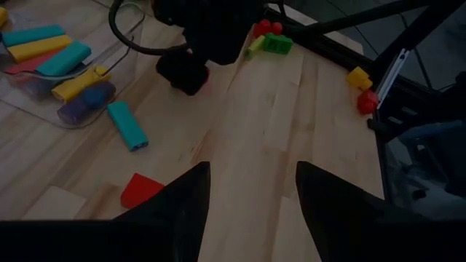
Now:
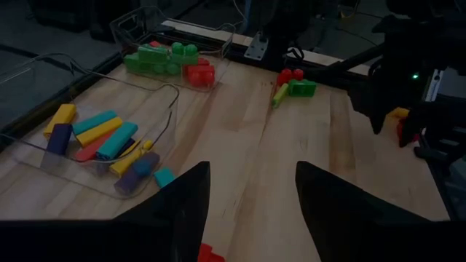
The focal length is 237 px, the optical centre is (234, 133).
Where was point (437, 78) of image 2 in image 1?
[402, 57]
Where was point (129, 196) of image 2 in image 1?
[76, 125]
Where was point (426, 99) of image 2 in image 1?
[388, 76]
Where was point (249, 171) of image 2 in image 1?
[212, 118]
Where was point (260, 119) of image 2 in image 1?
[230, 68]
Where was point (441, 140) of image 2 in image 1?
[389, 118]
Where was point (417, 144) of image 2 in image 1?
[371, 116]
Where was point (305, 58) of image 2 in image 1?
[286, 14]
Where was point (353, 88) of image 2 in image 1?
[326, 54]
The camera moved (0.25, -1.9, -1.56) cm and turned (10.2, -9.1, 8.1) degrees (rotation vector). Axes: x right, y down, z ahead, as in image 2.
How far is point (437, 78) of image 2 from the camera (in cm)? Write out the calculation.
Same point in image 1: (402, 57)
Lens distortion: small
With the camera's turn undone = (402, 57) rotated by (-10.2, 9.1, -8.1) degrees = (444, 68)
Disparity in y = 68 - 78 = -10 px
Pixels from centre = 68 - 133 = -65 px
Depth = (focal length * move down - pixels from centre * move ahead) / disparity = (237 * (-1.9) - (-65) * (-1.56)) / (-10) = (-450.3 - 101.4) / (-10) = -551.7 / (-10) = 55.2 cm
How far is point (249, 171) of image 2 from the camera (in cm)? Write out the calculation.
Same point in image 1: (212, 118)
Lens distortion: small
With the camera's turn undone = (212, 118) rotated by (-10.2, 9.1, -8.1) degrees = (251, 161)
Disparity in y = 161 - 171 = -10 px
Pixels from centre = 161 - 133 = 28 px
Depth = (focal length * move down - pixels from centre * move ahead) / disparity = (237 * (-1.9) - 28 * (-1.56)) / (-10) = (-450.3 - (-43.68)) / (-10) = -406.62 / (-10) = 40.7 cm
